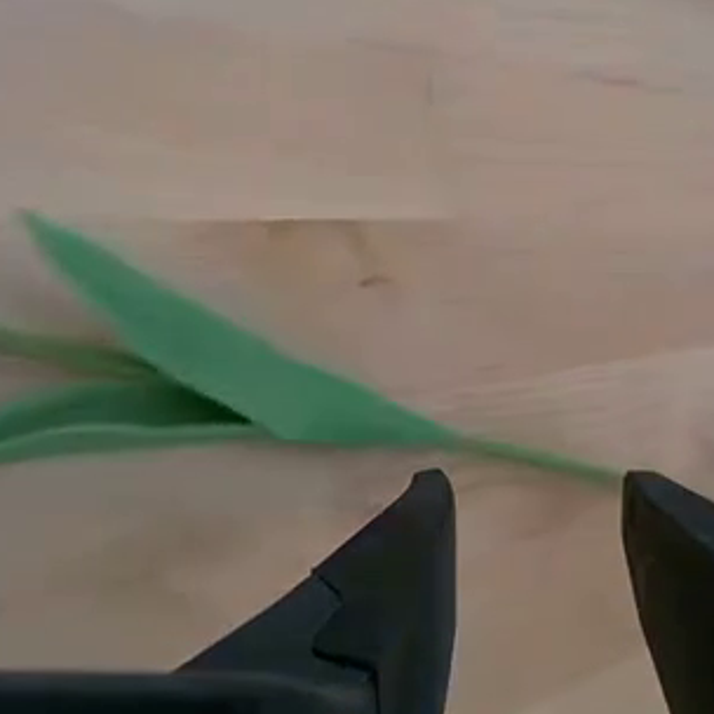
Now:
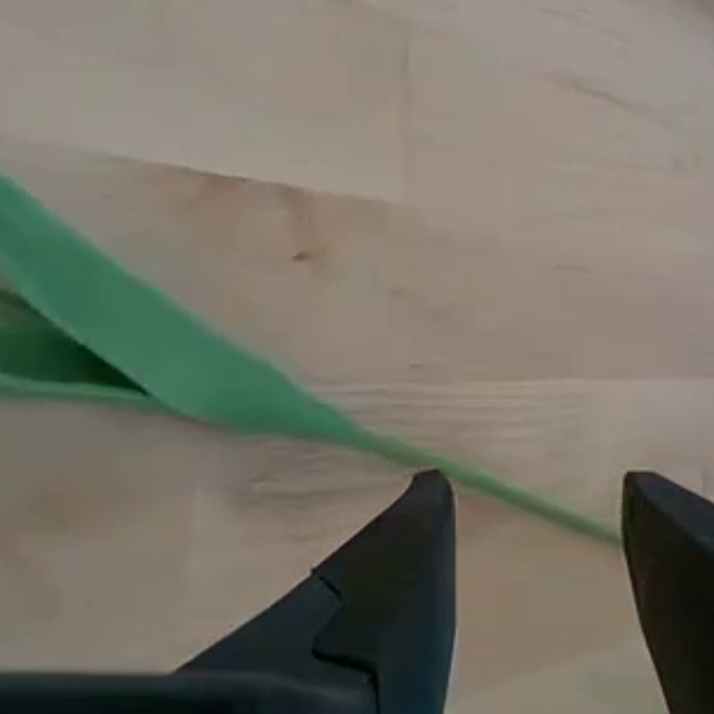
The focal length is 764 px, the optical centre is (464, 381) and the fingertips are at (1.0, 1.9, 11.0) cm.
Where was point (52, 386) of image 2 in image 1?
[172, 430]
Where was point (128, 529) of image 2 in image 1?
[259, 550]
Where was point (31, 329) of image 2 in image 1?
[149, 384]
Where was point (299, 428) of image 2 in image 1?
[390, 438]
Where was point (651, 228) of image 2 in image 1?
[689, 201]
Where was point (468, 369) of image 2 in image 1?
[539, 362]
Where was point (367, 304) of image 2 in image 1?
[434, 314]
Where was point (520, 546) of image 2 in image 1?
[603, 530]
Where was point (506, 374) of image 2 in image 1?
[576, 362]
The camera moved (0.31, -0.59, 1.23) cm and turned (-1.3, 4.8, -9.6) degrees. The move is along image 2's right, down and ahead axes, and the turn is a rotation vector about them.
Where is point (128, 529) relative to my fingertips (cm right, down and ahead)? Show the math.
Same point in image 1: (259, 550)
Lens distortion: small
Without the rotation = (259, 550) rotated by (1.3, -4.8, 9.6) degrees = (165, 494)
Disparity in x = 165 − 128 = 37 px
Pixels from centre = 165 − 464 = -299 px
Depth = (focal length × move right − pixels from centre × move ahead) ÷ disparity = (764 × 0.31 − (-299) × 1.23) ÷ 37 = (236.84 − (-367.77)) ÷ 37 = 604.61 ÷ 37 = 16.3 cm
Right of the camera = (x − centre x) × depth ÷ focal length = (128 − 464) × 16.3 ÷ 764 = -7.2 cm
Down from the camera = (y − centre y) × depth ÷ focal length = (529 − 381) × 16.3 ÷ 764 = 3.2 cm
From the fingertips = (right, down, depth) − fingertips = (-7.2, 3.2, 16.3) − (1.0, 1.9, 11.0) = (-8.2, 1.3, 5.3) cm
Would closing now pinch that exact spot? no
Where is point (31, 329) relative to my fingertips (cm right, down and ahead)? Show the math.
Same point in image 1: (149, 384)
Lens distortion: small
Without the rotation = (149, 384) rotated by (1.3, -4.8, 9.6) degrees = (77, 306)
Disparity in x = 77 − 31 = 46 px
Pixels from centre = 77 − 464 = -387 px
Depth = (focal length × move right − pixels from centre × move ahead) ÷ disparity = (764 × 0.31 − (-387) × 1.23) ÷ 46 = (236.84 − (-476.01)) ÷ 46 = 712.85 ÷ 46 = 15.5 cm
Right of the camera = (x − centre x) × depth ÷ focal length = (31 − 464) × 15.5 ÷ 764 = -8.8 cm
Down from the camera = (y − centre y) × depth ÷ focal length = (329 − 381) × 15.5 ÷ 764 = -1.1 cm
From the fingertips = (right, down, depth) − fingertips = (-8.8, -1.1, 15.5) − (1.0, 1.9, 11.0) = (-9.8, -3.0, 4.5) cm
Would closing now pinch that exact spot? no
